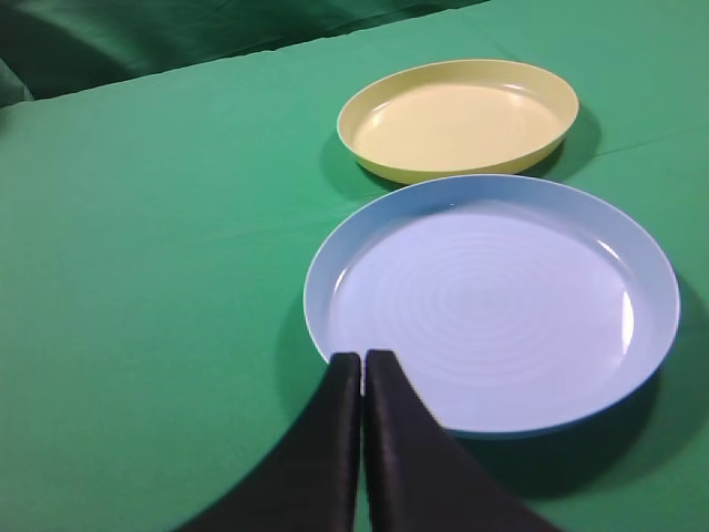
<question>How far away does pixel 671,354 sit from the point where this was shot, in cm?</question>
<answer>27.8 centimeters</answer>
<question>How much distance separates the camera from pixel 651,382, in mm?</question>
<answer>268 millimeters</answer>
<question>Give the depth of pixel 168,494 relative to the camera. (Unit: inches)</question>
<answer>10.2 inches</answer>
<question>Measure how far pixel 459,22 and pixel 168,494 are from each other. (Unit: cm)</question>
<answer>60.5 centimeters</answer>
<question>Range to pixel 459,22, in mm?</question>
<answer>668 millimeters</answer>
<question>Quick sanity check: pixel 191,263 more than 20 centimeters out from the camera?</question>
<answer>Yes</answer>
